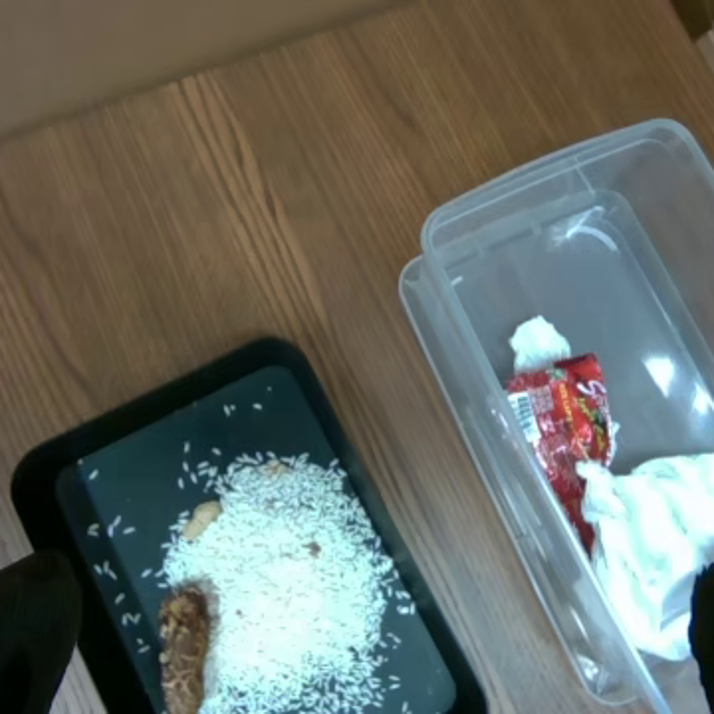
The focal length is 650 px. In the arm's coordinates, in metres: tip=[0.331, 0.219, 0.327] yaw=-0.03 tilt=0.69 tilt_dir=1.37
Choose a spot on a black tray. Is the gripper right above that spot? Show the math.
Black tray: pixel (110, 467)
Going straight down, the gripper lands at: (311, 523)
Gap right in the image ≈ -0.127 m
Gap up in the image ≈ 0.032 m
Image right, in the arm's axes = (cos(yaw), sin(yaw)) = (cos(-0.03), sin(-0.03)) = (1.000, -0.030)
Image up, in the arm's axes = (-sin(yaw), cos(yaw)) = (0.030, 1.000)
Move = gap right * image right + gap up * image up = -0.127 * (1.000, -0.030) + 0.032 * (0.030, 1.000) = (-0.126, 0.036) m
Target = tip + move = (0.331, 0.219) + (-0.126, 0.036) = (0.205, 0.255) m
Distance to move = sqrt((-0.126)^2 + 0.036^2) = 0.131 m
Lined up (within 0.02 m)? 0.131 >= 0.02, so no
